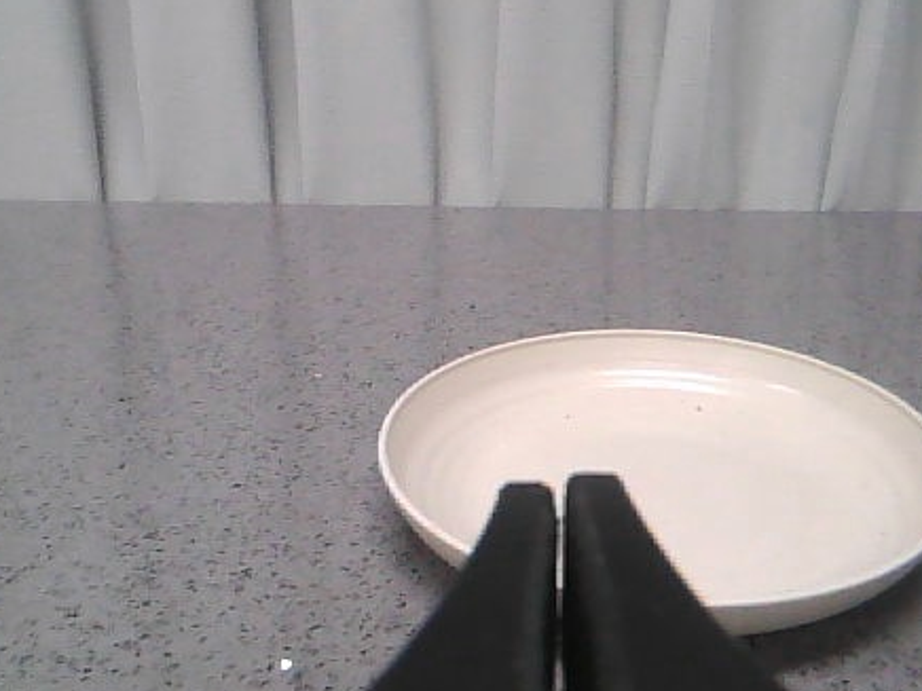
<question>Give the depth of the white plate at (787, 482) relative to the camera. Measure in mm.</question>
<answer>378</answer>
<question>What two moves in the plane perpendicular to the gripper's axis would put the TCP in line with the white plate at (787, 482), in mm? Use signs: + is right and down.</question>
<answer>+88, +133</answer>
